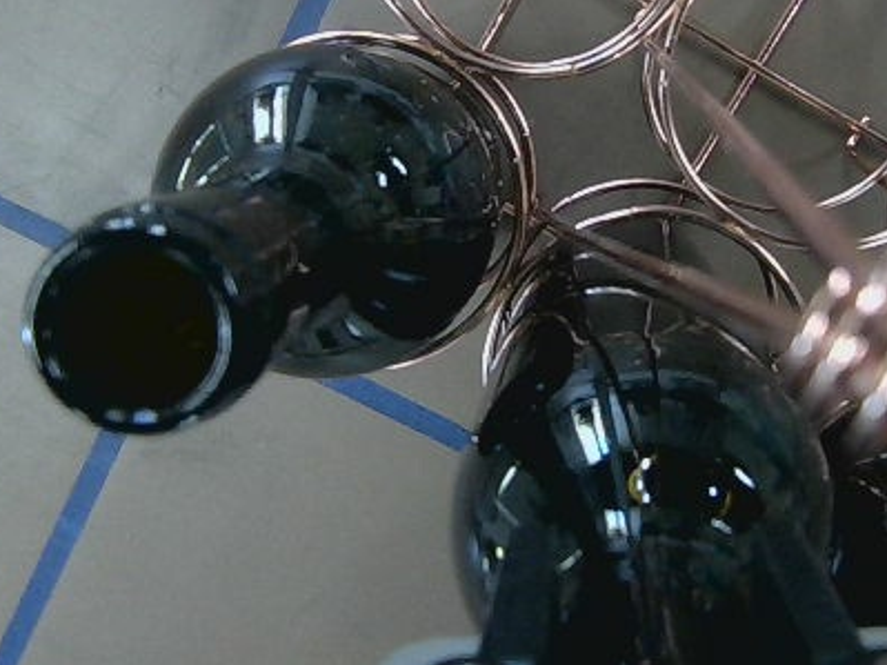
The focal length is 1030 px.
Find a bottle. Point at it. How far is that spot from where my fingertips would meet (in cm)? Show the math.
Where the fingertips would meet: pixel (654, 589), depth: about 16.0 cm
Bottle: pixel (332, 214), depth: about 17.5 cm
Ahead = object depth - fingertip depth = 17.5 - 16.0 = 1.5 cm
Right of the fingertips: about -5.4 cm
Down from the fingertips: about -5.8 cm
Distance = sqrt(ahead^2 + right^2 + down^2) = sqrt(1.5^2 + (-5.4)^2 + (-5.8)^2) = 8.1 cm
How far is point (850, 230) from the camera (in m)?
0.372
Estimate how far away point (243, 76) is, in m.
0.210
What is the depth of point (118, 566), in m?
0.400
